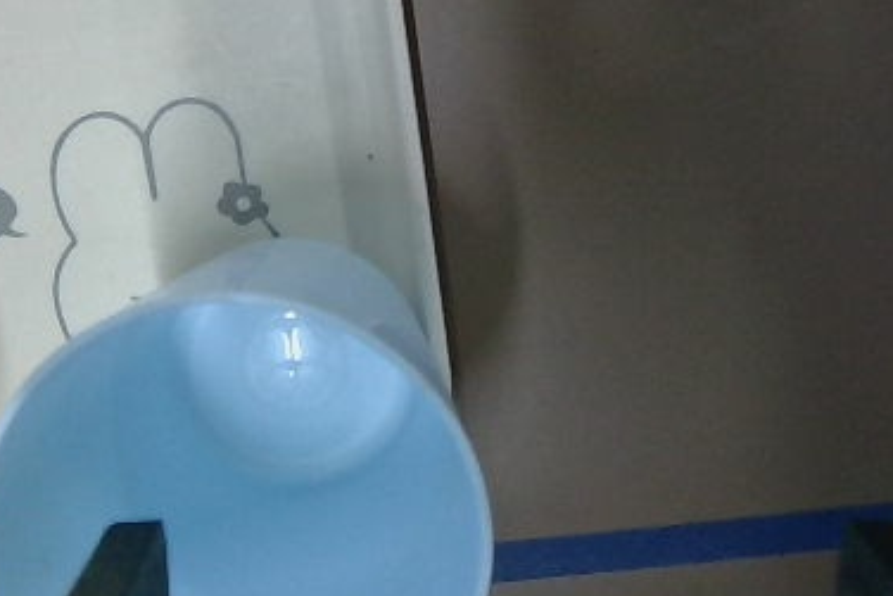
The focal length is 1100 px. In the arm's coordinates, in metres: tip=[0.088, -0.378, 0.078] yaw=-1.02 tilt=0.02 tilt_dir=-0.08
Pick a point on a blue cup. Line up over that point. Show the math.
Blue cup: pixel (262, 407)
Going straight down, the gripper lands at: (483, 364)
Gap right in the picture ≈ -0.051 m
Gap up in the picture ≈ -0.008 m
Picture right, in the arm's axes = (cos(yaw), sin(yaw)) = (cos(-1.02), sin(-1.02)) = (0.523, -0.852)
Picture up, in the arm's axes = (-sin(yaw), cos(yaw)) = (0.852, 0.523)
Move = gap right · picture right + gap up · picture up = -0.051 · (0.523, -0.852) + (-0.008) · (0.852, 0.523) = (-0.033, 0.039) m
Target = tip + move = (0.088, -0.378) + (-0.033, 0.039) = (0.055, -0.339) m
Distance to move = √((-0.033)² + 0.039²) = 0.051 m
Lined up before the move (within 0.02 m)? 0.051 ≥ 0.02, so no
